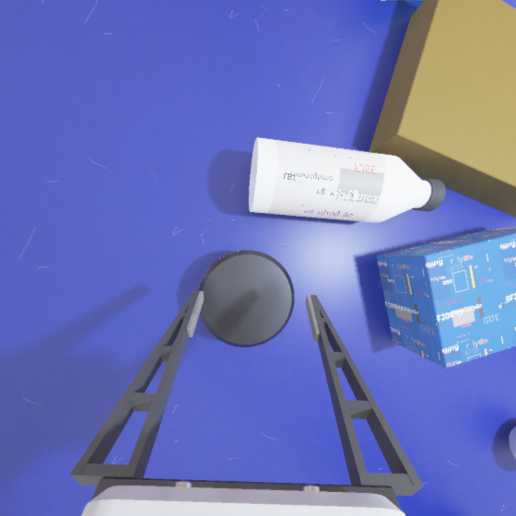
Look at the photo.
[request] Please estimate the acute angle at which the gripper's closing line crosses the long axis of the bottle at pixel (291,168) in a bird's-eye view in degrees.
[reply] 1
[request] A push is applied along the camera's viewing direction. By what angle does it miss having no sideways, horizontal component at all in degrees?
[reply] 8
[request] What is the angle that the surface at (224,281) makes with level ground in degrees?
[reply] 0
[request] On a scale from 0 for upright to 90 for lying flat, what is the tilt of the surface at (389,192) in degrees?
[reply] 69
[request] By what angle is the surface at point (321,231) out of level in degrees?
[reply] 0
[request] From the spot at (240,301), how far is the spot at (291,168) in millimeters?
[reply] 115
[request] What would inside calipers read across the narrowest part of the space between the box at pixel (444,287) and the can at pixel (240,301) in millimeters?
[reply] 105
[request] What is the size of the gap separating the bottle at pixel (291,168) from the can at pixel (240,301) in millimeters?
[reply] 34
